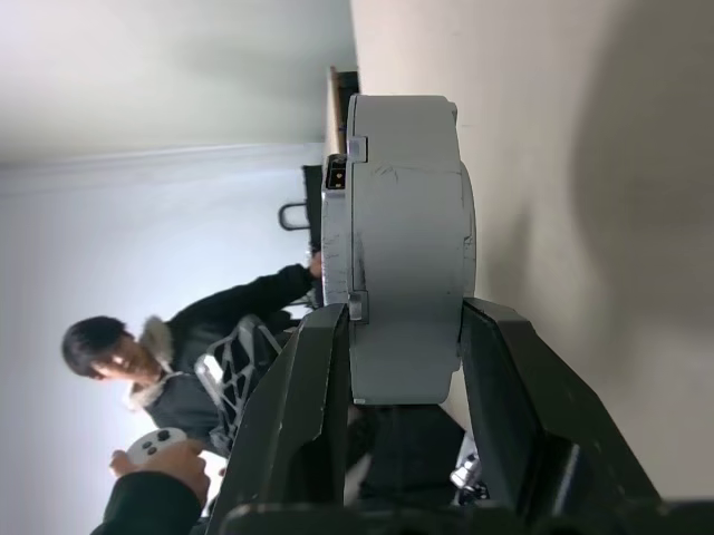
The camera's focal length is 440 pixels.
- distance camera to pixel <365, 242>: 9cm
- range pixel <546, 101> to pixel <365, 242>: 12cm
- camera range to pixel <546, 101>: 17cm
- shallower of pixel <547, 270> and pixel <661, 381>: pixel <661, 381>
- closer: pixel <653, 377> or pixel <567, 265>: pixel <653, 377>
